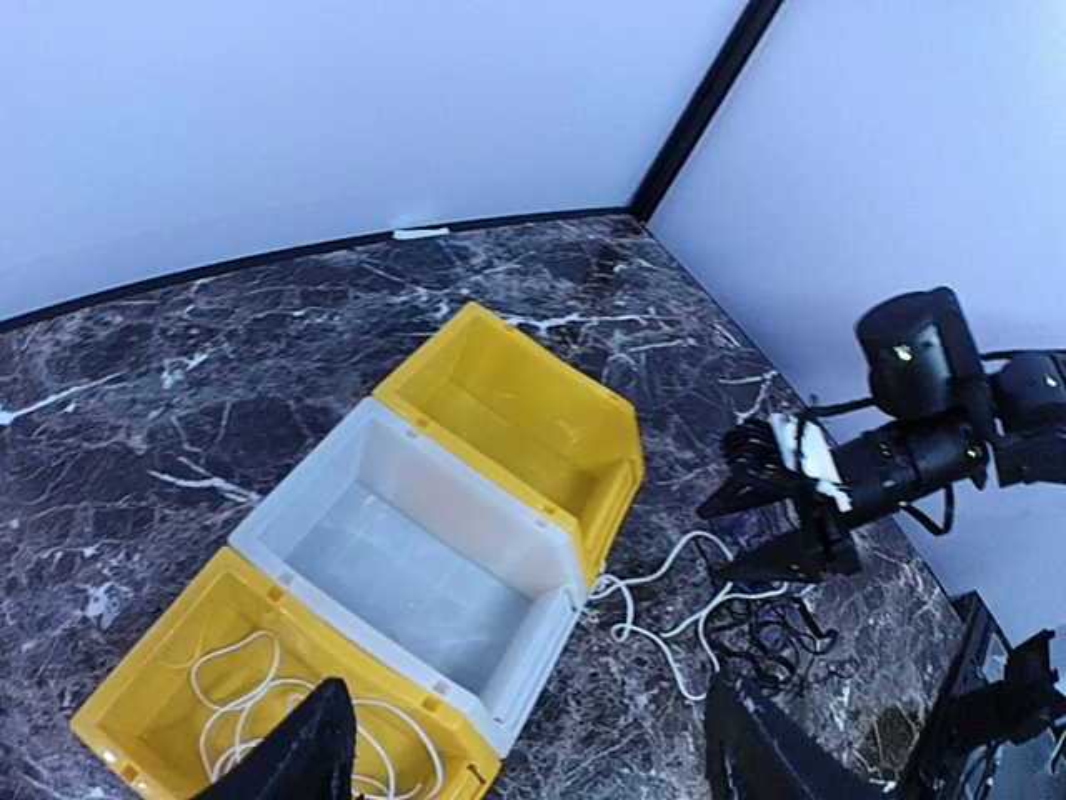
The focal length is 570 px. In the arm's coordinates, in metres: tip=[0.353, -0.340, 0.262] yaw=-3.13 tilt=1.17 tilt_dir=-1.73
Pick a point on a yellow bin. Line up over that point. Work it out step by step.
Yellow bin: pixel (545, 432)
Spot straight below the gripper: (368, 771)
Gap right in the picture ≈ 0.103 m
Gap up in the picture ≈ 0.253 m
Picture right, in the arm's axes = (cos(yaw), sin(yaw)) = (cos(-3.13), sin(-3.13)) = (-1.000, -0.012)
Picture up, in the arm's axes = (-sin(yaw), cos(yaw)) = (0.012, -1.000)
Move = gap right · picture right + gap up · picture up = 0.103 · (-1.000, -0.012) + 0.253 · (0.012, -1.000) = (-0.100, -0.254) m
Target = tip + move = (0.353, -0.340) + (-0.100, -0.254) = (0.253, -0.594) m
Length of the move = √((-0.100)² + (-0.254)²) = 0.273 m
Lined up before moving (within 0.02 m)? 0.273 ≥ 0.02, so no
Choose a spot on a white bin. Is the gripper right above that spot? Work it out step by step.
White bin: pixel (402, 545)
Spot straight below the gripper: (368, 771)
Gap right in the picture ≈ 0.007 m
Gap up in the picture ≈ 0.146 m
Picture right, in the arm's axes = (cos(yaw), sin(yaw)) = (cos(-3.13), sin(-3.13)) = (-1.000, -0.012)
Picture up, in the arm's axes = (-sin(yaw), cos(yaw)) = (0.012, -1.000)
Move = gap right · picture right + gap up · picture up = 0.007 · (-1.000, -0.012) + 0.146 · (0.012, -1.000) = (-0.005, -0.146) m
Target = tip + move = (0.353, -0.340) + (-0.005, -0.146) = (0.348, -0.486) m
Length of the move = √((-0.005)² + (-0.146)²) = 0.146 m
Lined up (within 0.02 m)? 0.146 ≥ 0.02, so no
